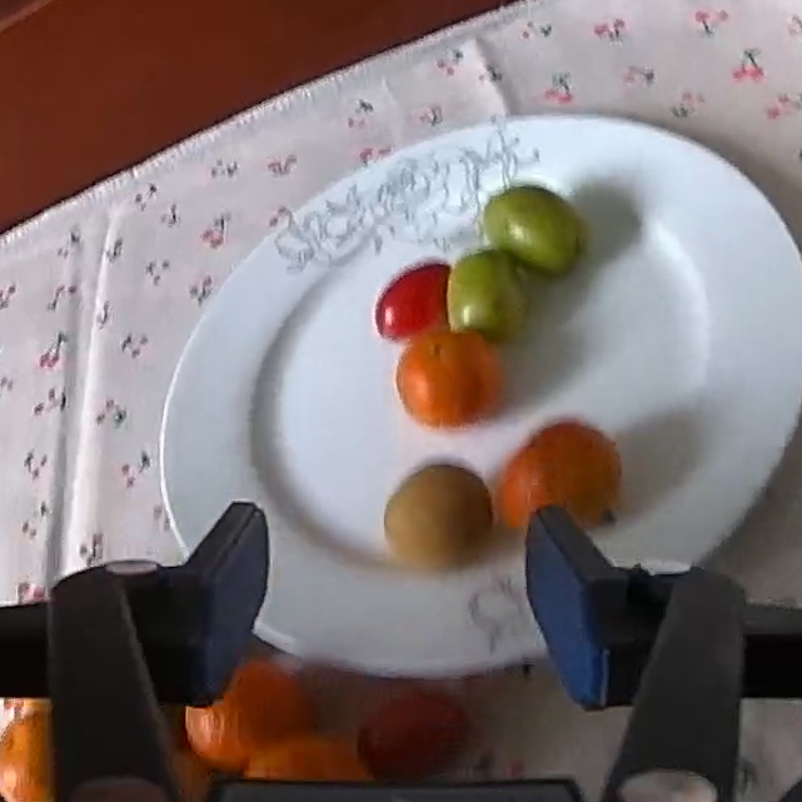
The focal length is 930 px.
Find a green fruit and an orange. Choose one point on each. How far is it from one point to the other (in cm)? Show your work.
Green fruit: at (526, 219), depth ≈ 28.5 cm
Orange: at (449, 372), depth ≈ 25.9 cm
Offset across the image ≈ 5.2 cm
Depth offset = 28.5 − 25.9 = 2.6 cm
Distance = √(offset across the image² + depth offset²) = √(5.2² + 2.6²) = 5.8 cm
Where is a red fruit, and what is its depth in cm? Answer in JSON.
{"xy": [414, 298], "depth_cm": 29.2}
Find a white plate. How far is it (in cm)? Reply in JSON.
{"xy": [678, 338], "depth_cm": 26.0}
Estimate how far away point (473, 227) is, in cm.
32.7
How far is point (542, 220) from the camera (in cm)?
28.3
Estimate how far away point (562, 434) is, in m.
0.223
